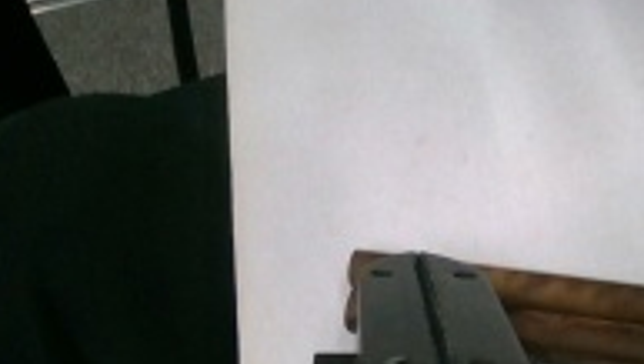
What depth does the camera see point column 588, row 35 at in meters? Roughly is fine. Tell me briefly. 0.14 meters.
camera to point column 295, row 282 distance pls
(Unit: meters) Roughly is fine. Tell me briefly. It's about 0.11 meters away.
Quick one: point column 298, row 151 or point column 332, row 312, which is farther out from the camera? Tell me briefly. Point column 298, row 151.
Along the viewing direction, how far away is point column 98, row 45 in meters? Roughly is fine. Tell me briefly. The depth is 1.12 meters.
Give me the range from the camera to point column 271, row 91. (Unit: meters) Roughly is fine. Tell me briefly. Close to 0.14 meters.
